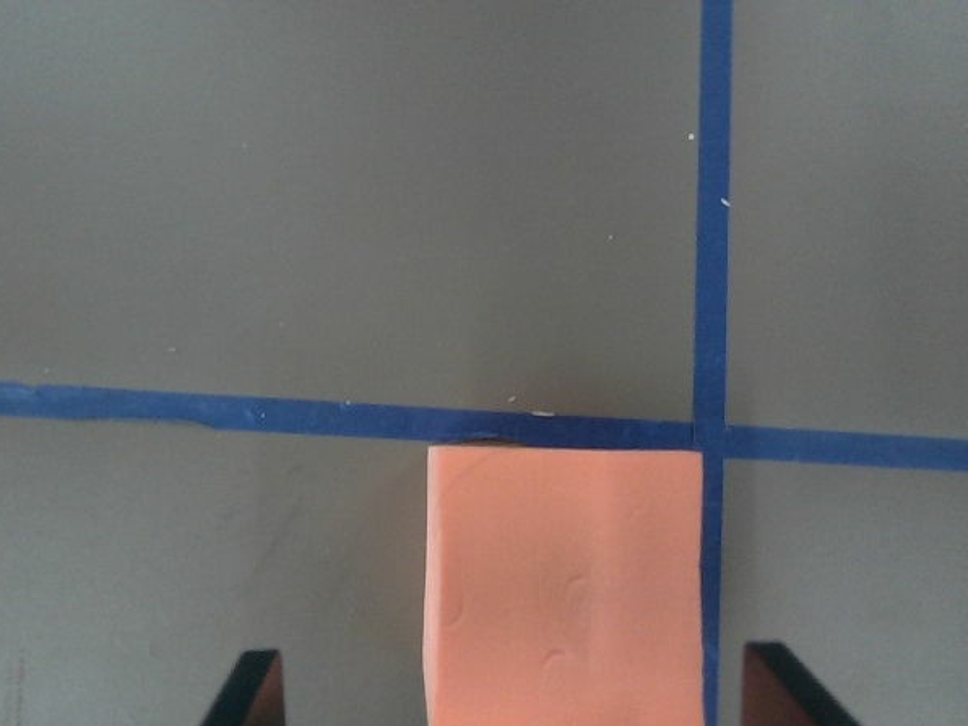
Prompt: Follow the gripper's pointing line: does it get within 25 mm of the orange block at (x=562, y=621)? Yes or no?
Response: yes

